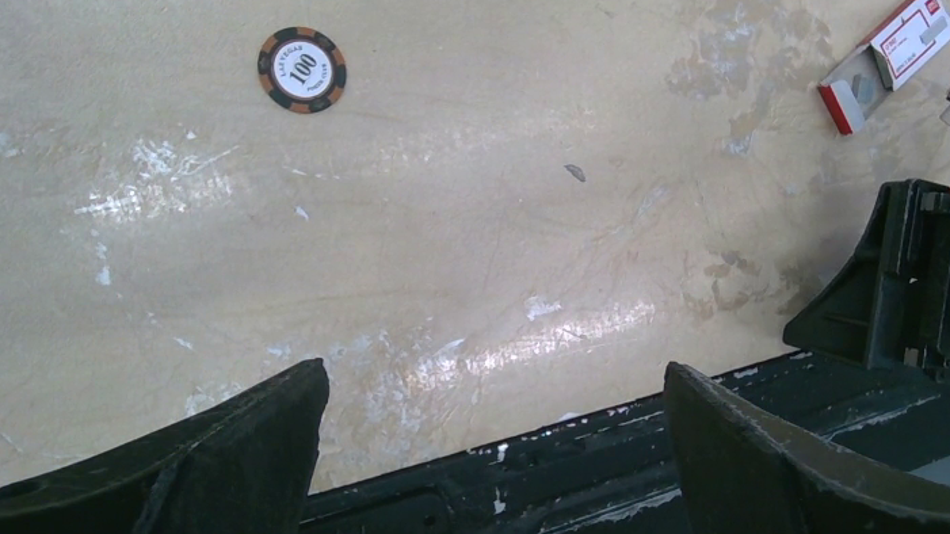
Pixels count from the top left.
Grasp planning: width of the poker chip at pixel 300,56? Measure in centimetres. Just the number.
4.0
distance from camera to the poker chip at pixel 300,56? Measure in centimetres. Just the number.
27.6
